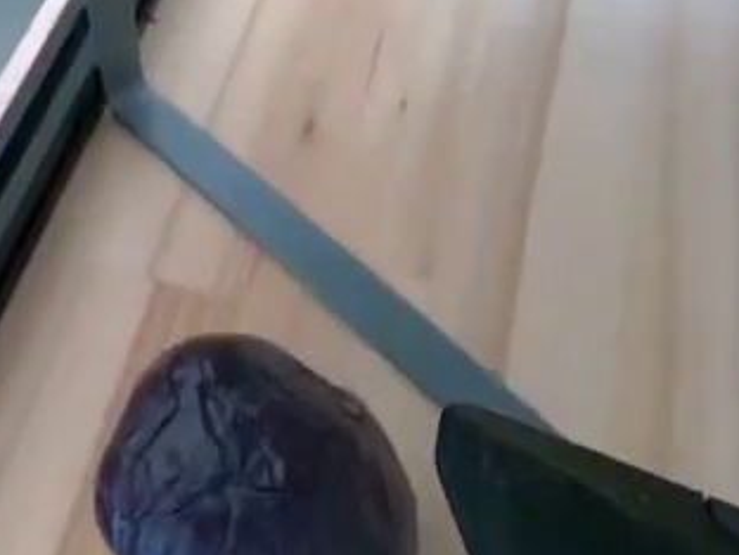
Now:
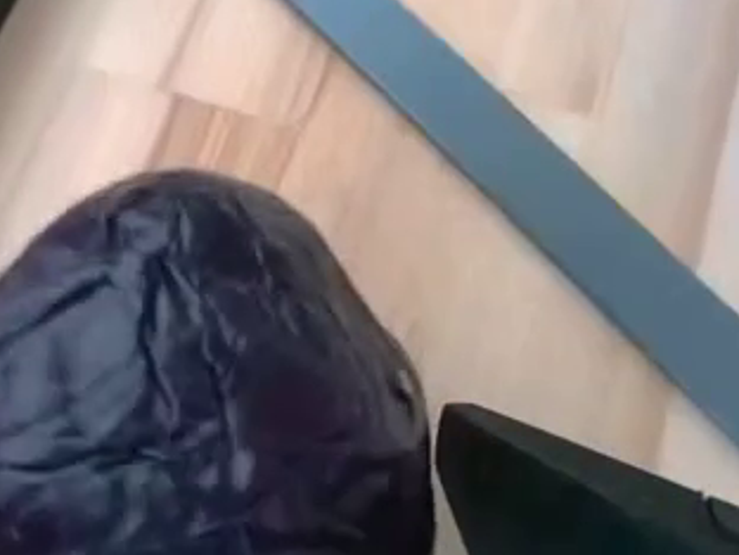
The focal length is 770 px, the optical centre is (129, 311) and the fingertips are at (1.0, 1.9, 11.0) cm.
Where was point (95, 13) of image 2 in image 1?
[102, 230]
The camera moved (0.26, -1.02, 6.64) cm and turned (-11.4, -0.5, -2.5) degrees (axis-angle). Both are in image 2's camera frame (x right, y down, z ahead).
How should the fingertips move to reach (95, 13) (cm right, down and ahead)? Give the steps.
Same point in image 1: (102, 230)
Lens distortion: small
Without the rotation = (102, 230) rotated by (11.4, 0.5, 2.5) degrees = (115, 69)
Disparity in y = 69 − 13 = 56 px
Pixels from centre = 69 − 311 = -242 px
Depth = (focal length × move down − pixels from centre × move ahead) / disparity = (770 × (-1.02) − (-242) × 6.64) / 56 = (-785.4 − (-1606.88)) / 56 = 821.48 / 56 = 14.7 cm
Right of the camera = (x − centre x) × depth / focal length = (95 − 129) × 14.7 / 770 = -0.6 cm
Down from the camera = (y − centre y) × depth / focal length = (13 − 311) × 14.7 / 770 = -5.7 cm
From the fingertips = (right, down, depth) − fingertips = (-0.6, -5.7, 14.7) − (1.0, 1.9, 11.0) = (-1.6, -7.6, 3.7) cm
Between the fingers? no
